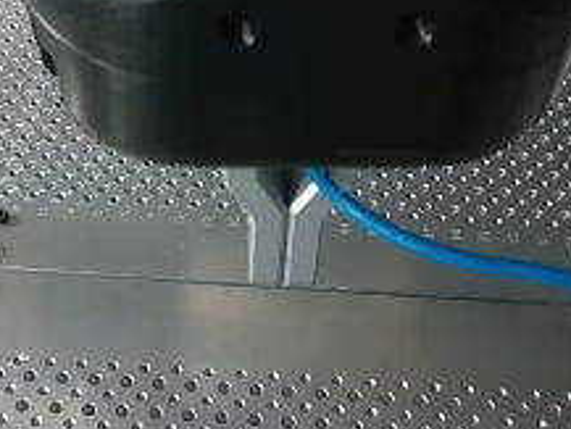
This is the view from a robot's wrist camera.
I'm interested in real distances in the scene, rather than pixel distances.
[request] Straight-line distance, the spot at (182, 385) to the spot at (19, 356)?
[reply] The Euclidean distance from the spot at (182, 385) to the spot at (19, 356) measures 10.5 centimetres.
[request] Check whether the distance from the camera to the spot at (569, 248) is below 30 centimetres.
[reply] No.
[request] What's the distance to the spot at (19, 356) from the camera position?
[reply] The spot at (19, 356) has a depth from the camera of 49.0 centimetres.
[request] Tell me the distance from the camera to the spot at (388, 306).
[reply] The depth of the spot at (388, 306) is 53.8 centimetres.
[request] If you stretched a string from the spot at (114, 261) straight to the spot at (424, 232), how long would it be?
[reply] A string stretched from the spot at (114, 261) to the spot at (424, 232) would measure 22.2 centimetres.
[request] quick check: the spot at (424, 232) or the spot at (182, 385) closer to cam?
[reply] Weighing the spot at (424, 232) against the spot at (182, 385) for camera distance, the nearer is the spot at (182, 385).
